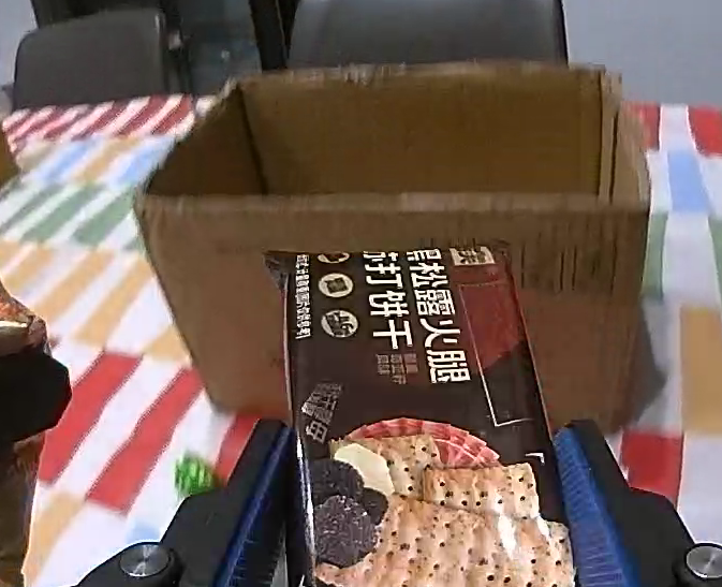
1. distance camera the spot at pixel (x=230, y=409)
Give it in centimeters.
The spot at pixel (x=230, y=409) sits 38.5 cm from the camera.
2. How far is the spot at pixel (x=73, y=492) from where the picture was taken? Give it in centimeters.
Judging by eye, the spot at pixel (x=73, y=492) is 35.8 cm from the camera.
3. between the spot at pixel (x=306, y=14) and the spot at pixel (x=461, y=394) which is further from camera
Of the spot at pixel (x=306, y=14) and the spot at pixel (x=461, y=394), the one sitting further away is the spot at pixel (x=306, y=14).
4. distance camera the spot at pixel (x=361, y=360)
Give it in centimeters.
The estimated depth of the spot at pixel (x=361, y=360) from the camera is 13.1 cm.
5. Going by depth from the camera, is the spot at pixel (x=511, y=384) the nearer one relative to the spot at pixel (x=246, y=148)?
yes
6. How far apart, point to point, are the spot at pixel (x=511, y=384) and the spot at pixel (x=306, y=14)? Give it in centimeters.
The direct distance between the spot at pixel (x=511, y=384) and the spot at pixel (x=306, y=14) works out to 83.9 cm.
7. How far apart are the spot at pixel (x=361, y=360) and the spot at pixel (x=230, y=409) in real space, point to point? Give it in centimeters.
The actual distance between the spot at pixel (x=361, y=360) and the spot at pixel (x=230, y=409) is close to 27.2 cm.
